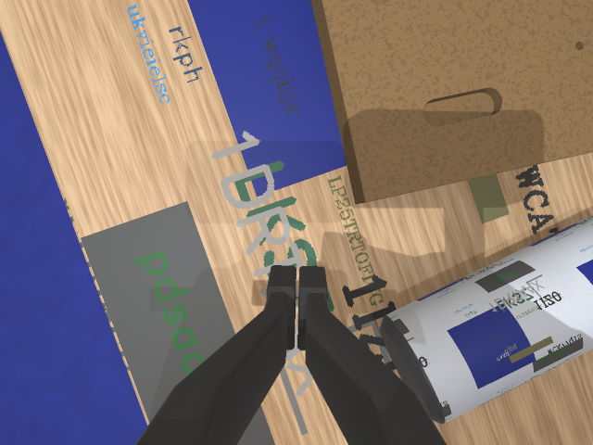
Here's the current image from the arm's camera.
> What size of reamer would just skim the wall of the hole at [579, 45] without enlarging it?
0.4 cm.
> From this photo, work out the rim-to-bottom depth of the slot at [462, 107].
0.7 cm.
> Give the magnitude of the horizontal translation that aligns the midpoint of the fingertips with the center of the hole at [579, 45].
18.2 cm.
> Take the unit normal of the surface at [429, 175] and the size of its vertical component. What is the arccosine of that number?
0°.
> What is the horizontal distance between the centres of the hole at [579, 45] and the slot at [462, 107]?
6.7 cm.
